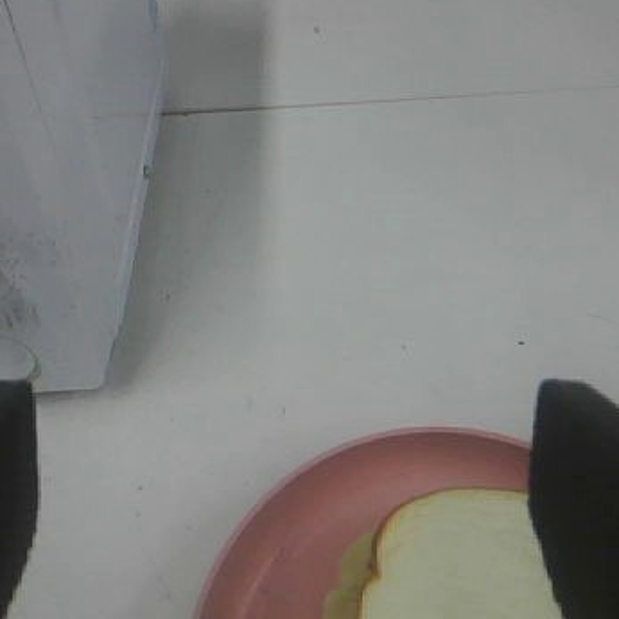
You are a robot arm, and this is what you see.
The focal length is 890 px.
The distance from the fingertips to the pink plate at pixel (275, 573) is 11.5 inches.
